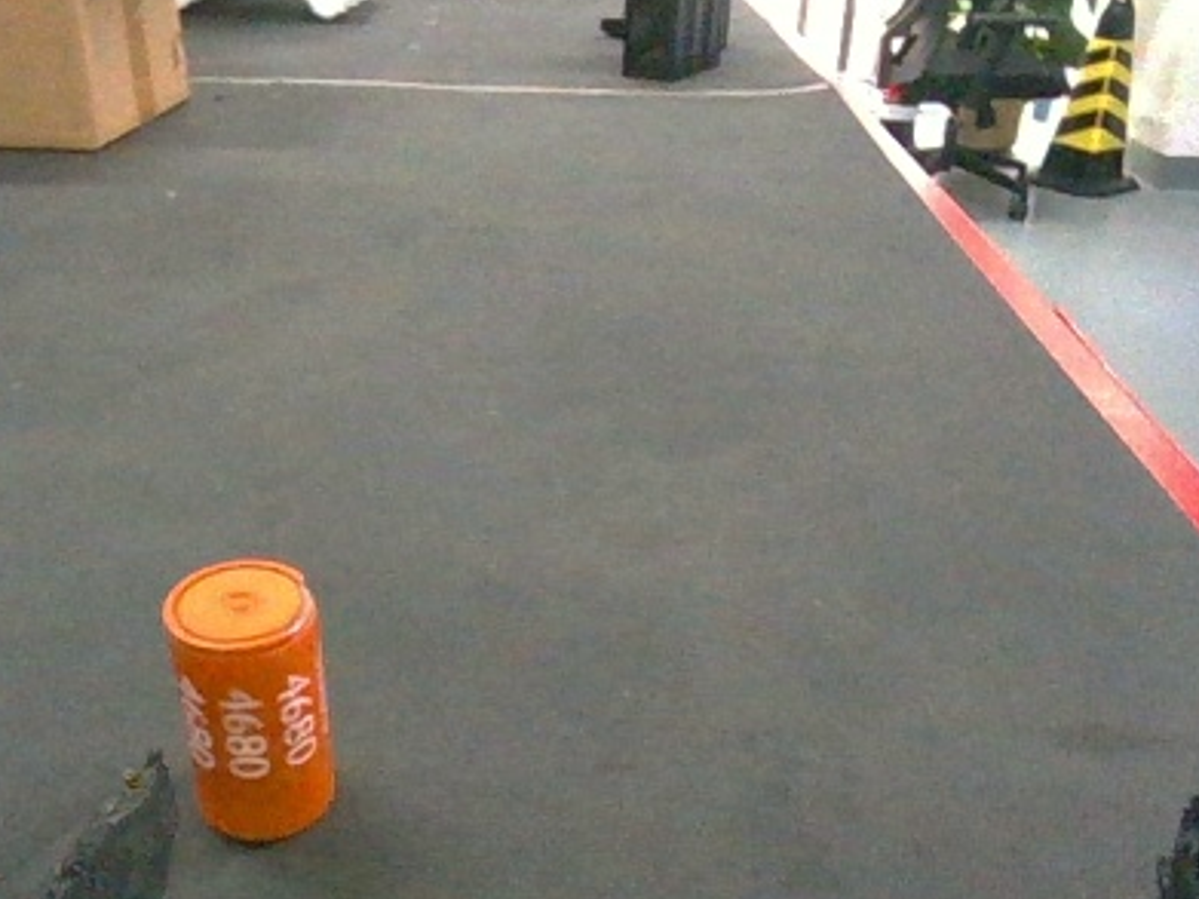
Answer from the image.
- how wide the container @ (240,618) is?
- Maybe 4.2 cm.
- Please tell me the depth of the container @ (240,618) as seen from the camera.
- Close to 36.7 cm.
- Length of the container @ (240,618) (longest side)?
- Somewhere around 9.1 cm.
